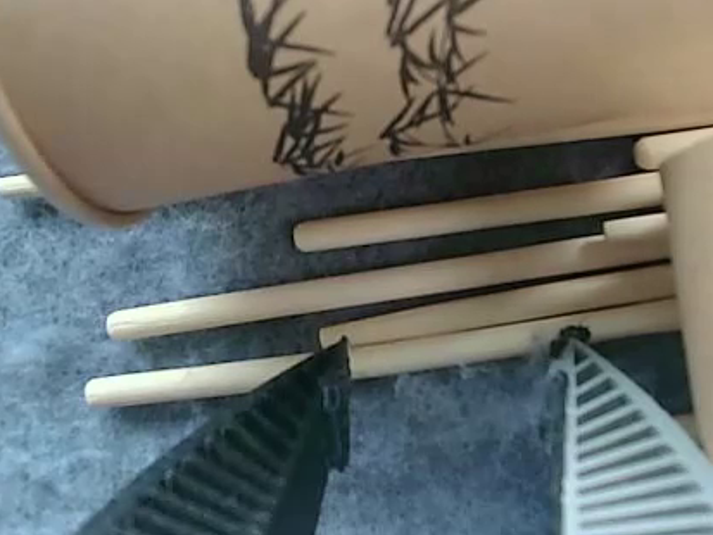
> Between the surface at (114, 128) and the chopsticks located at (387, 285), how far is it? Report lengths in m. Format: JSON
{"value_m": 0.06}
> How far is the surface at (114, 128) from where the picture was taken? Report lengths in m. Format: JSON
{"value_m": 0.09}
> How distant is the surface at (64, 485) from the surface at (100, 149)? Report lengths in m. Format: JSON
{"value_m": 0.08}
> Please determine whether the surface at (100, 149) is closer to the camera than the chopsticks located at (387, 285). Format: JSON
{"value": true}
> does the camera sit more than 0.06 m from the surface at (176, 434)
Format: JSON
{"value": true}
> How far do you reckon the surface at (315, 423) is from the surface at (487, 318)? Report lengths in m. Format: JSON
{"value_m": 0.04}
